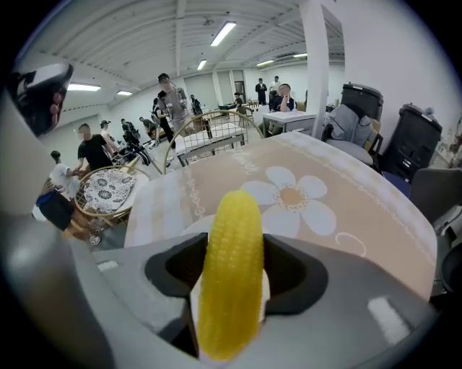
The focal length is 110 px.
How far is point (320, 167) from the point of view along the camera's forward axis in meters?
0.220

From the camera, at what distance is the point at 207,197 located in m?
0.208

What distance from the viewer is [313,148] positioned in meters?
0.285

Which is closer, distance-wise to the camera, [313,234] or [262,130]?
[313,234]

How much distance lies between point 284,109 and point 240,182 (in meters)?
1.816

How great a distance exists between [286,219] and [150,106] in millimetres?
5763

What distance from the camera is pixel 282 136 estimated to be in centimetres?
36.8

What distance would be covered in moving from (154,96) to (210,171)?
5560mm

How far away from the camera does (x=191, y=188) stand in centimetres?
23.7

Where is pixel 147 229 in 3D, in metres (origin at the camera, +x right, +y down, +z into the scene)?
(-0.172, 0.099, 0.166)

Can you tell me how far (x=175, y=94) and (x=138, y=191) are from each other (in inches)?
79.25

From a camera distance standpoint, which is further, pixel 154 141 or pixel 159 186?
pixel 154 141

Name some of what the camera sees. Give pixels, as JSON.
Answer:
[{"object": "cob", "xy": [231, 274]}]

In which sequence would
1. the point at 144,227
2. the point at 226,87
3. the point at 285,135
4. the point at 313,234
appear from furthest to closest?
the point at 226,87, the point at 285,135, the point at 144,227, the point at 313,234

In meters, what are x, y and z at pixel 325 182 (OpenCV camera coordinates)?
(0.193, 0.006, 0.187)

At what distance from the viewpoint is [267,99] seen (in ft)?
13.764

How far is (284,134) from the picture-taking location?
380 mm

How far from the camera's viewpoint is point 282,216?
155 mm
